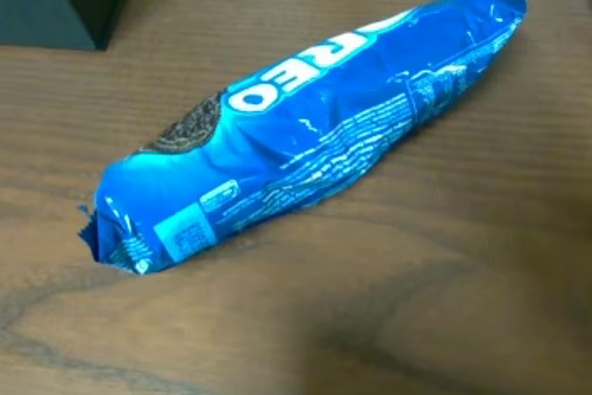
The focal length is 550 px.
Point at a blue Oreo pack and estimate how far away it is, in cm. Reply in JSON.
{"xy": [283, 138], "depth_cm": 19.3}
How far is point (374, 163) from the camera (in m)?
0.22
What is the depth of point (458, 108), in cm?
23.5
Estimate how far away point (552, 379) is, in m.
0.19
